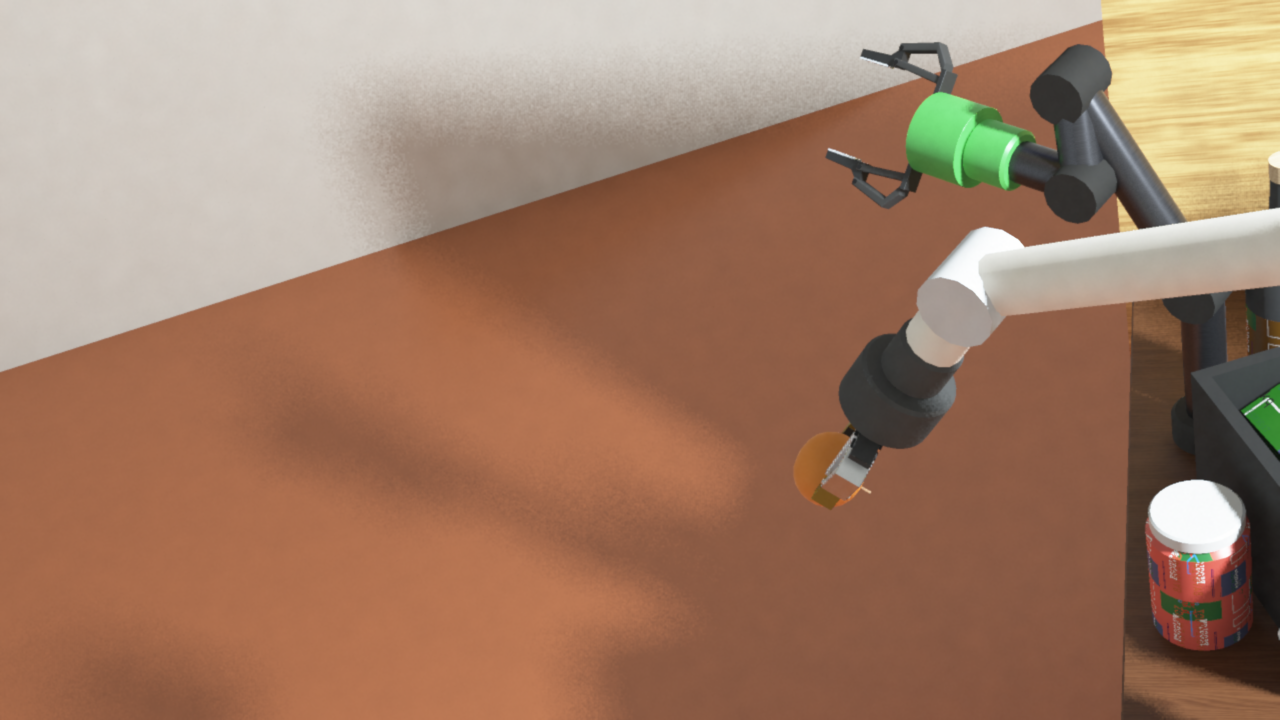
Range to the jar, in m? 1.41 m.
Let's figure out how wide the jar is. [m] 0.08 m.
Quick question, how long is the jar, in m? 0.15 m.
